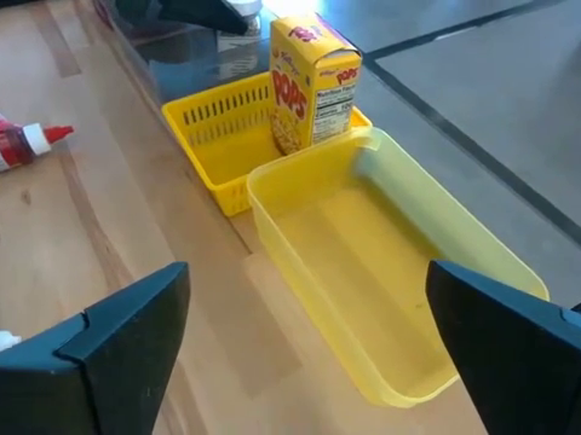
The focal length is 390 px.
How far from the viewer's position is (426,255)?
0.324m

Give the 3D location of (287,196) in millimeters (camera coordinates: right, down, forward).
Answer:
(-3, -18, 333)

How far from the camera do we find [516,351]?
0.249ft

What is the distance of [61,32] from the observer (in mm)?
501

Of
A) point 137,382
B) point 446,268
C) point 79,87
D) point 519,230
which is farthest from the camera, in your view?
point 519,230

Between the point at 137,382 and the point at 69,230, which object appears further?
the point at 69,230

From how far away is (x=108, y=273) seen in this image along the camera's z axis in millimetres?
305

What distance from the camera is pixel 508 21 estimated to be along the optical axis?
233.2 cm

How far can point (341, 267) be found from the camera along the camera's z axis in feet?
1.047

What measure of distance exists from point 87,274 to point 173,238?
0.233ft

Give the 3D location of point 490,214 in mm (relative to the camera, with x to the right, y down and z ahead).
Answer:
(743, -12, 1468)

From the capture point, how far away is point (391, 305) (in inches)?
11.90

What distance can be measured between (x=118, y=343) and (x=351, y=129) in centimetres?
29.1

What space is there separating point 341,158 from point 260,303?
139mm

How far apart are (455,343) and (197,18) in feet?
1.144

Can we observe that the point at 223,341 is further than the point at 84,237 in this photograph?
No

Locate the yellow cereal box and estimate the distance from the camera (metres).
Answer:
(314,82), 0.281 metres

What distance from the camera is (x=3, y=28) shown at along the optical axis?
1.640ft
